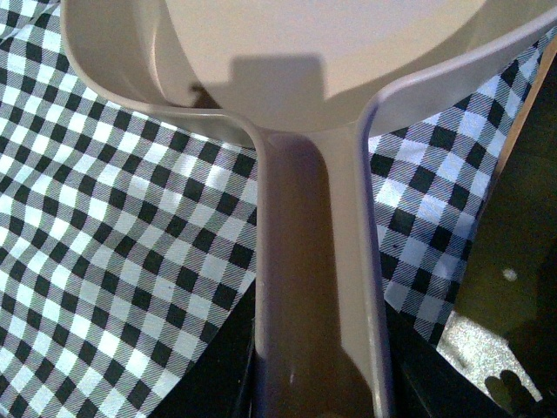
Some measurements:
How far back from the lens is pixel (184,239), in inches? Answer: Somewhere near 6.9 in.
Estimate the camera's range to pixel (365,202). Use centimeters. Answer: 8.1 cm, roughly.
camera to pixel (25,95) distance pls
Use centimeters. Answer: Estimated at 22.3 cm.
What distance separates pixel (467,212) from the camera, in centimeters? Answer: Around 15.4 cm.
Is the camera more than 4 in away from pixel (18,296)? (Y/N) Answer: Y
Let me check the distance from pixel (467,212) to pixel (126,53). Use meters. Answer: Estimated: 0.187 m.
